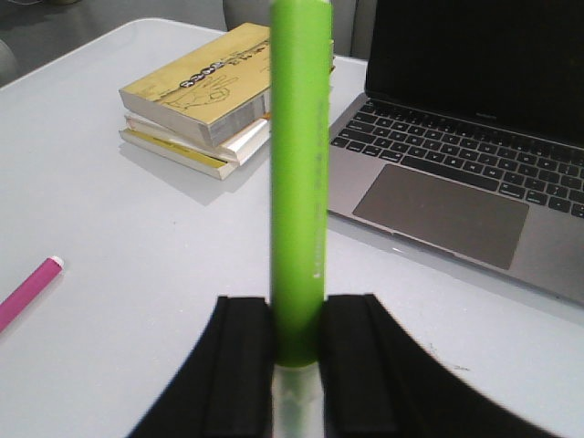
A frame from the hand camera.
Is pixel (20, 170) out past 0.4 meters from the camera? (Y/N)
Y
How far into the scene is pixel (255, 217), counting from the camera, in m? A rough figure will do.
About 0.43 meters
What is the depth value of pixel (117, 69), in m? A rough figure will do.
About 0.67 meters
